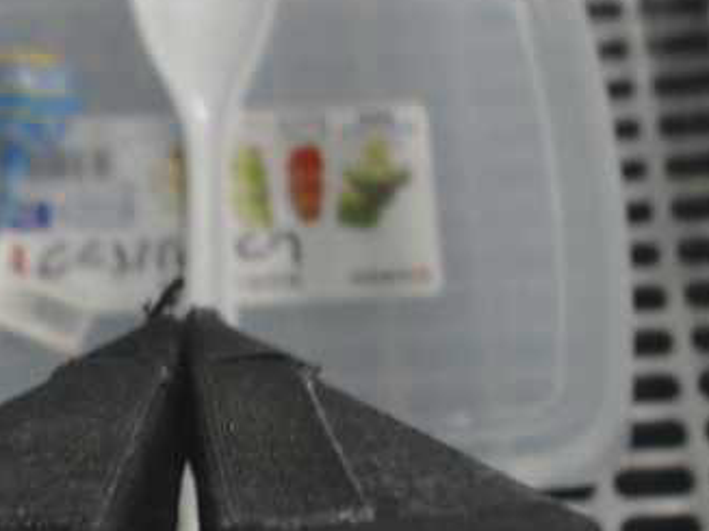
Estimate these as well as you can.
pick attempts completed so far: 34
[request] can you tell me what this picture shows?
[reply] a blurry close-up of dark gripper fingers at a white plastic utensil, over a clear plastic container with a label that has food pictures and handwriting on it, next to a slotted grey surface.
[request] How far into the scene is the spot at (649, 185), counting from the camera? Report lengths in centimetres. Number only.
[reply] 45.2
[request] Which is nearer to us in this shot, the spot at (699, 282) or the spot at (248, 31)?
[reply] spot at (248, 31)
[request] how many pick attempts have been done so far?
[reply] 34 pick attempts have been completed so far.
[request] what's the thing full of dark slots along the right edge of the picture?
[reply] it's a light grey surface with rows of dark oval slots in it.
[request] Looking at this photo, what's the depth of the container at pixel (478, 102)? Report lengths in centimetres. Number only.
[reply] 37.0
